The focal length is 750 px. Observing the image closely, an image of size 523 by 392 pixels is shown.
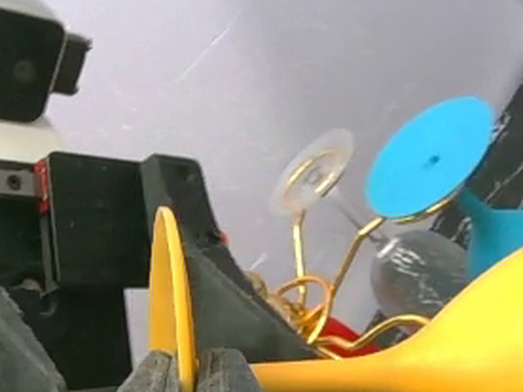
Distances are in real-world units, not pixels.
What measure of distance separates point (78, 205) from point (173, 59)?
514 millimetres

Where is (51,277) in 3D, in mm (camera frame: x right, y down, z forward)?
(-72, 28, 253)

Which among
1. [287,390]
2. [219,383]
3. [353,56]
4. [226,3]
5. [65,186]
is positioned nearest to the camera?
[219,383]

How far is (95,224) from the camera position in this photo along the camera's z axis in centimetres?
26.4

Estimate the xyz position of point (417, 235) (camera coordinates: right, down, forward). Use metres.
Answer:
(0.105, 0.028, 0.510)

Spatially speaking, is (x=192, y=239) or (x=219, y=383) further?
(x=192, y=239)

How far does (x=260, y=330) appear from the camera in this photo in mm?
221

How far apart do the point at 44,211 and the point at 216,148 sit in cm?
52.9

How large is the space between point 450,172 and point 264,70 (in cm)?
46.4

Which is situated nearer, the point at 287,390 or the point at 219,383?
the point at 219,383

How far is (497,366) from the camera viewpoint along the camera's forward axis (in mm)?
154

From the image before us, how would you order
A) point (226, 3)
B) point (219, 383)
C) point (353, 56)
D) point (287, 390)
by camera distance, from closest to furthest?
point (219, 383) < point (287, 390) < point (226, 3) < point (353, 56)

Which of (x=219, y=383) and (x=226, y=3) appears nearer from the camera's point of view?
(x=219, y=383)

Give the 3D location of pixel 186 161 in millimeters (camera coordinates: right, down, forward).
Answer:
(-29, -13, 291)

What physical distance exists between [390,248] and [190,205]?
25.7 cm

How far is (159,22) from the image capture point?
749 mm

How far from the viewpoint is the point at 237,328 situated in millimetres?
224

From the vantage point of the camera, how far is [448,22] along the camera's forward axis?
0.908m

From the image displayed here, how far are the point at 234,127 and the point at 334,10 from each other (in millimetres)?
174

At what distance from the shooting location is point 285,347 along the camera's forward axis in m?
0.217

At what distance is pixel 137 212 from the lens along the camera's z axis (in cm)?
27.9

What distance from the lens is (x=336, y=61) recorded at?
33.14 inches

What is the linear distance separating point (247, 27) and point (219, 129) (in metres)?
0.109
